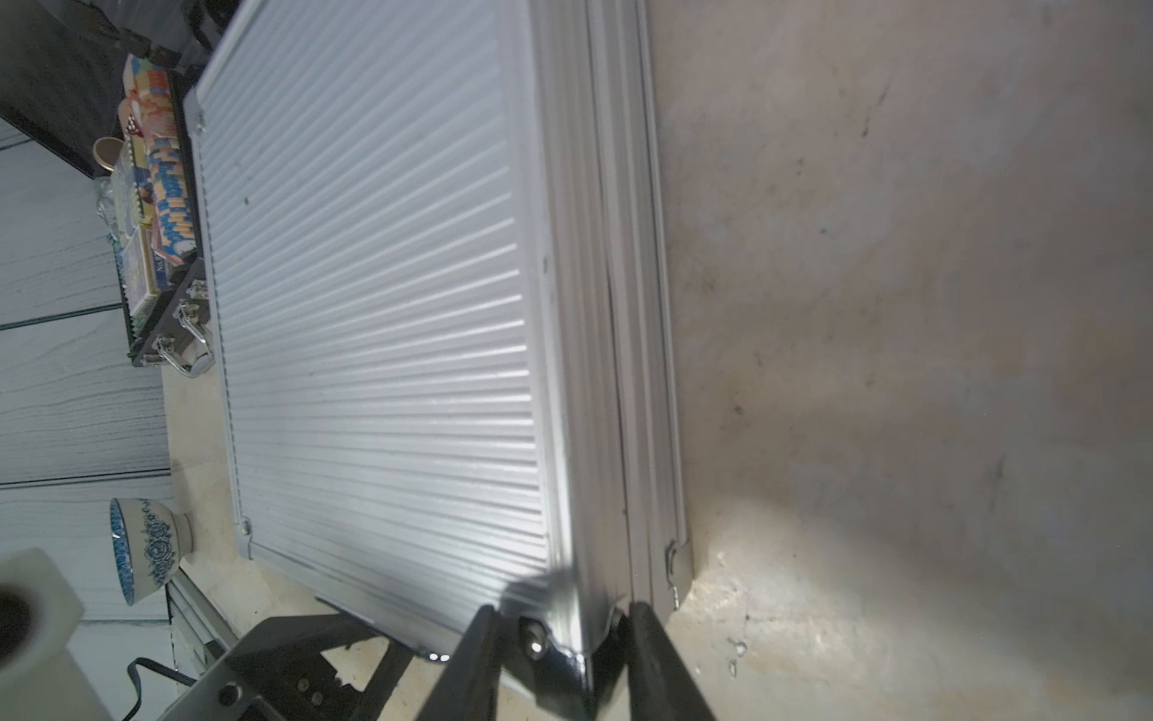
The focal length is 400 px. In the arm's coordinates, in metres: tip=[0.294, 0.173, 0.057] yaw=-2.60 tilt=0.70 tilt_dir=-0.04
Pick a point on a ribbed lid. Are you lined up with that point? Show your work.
Ribbed lid: at (373, 310)
Spot straight below the gripper: (572, 604)
Error right in the image ≈ -0.063 m
Error up in the image ≈ 0.064 m
Image right, in the arm's axes = (cos(yaw), sin(yaw)) = (cos(-2.60), sin(-2.60)) = (-0.857, -0.516)
Image up, in the arm's axes = (-sin(yaw), cos(yaw)) = (0.516, -0.857)
Move = error right × image right + error up × image up = -0.063 × (-0.857, -0.516) + 0.064 × (0.516, -0.857) = (0.087, -0.022) m
Target = tip + move = (0.294, 0.173) + (0.087, -0.022) = (0.381, 0.151) m
Length of the move = √(0.087² + (-0.022)²) = 0.090 m
Lined up (within 0.02 m)? 0.090 ≥ 0.02, so no
